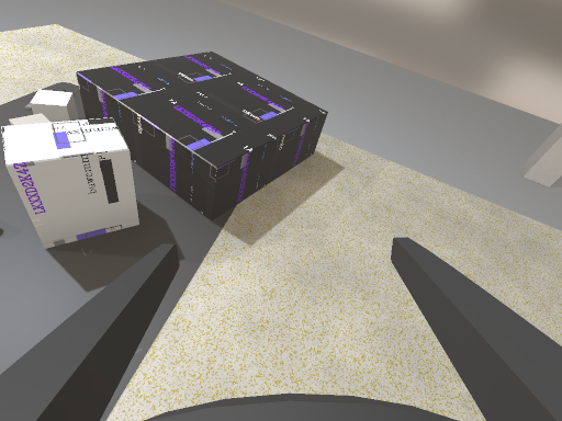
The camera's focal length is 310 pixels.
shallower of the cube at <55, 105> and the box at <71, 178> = The box
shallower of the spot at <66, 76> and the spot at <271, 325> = The spot at <271, 325>
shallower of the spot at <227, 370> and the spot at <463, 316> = The spot at <463, 316>
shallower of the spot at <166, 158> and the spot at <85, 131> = The spot at <85, 131>
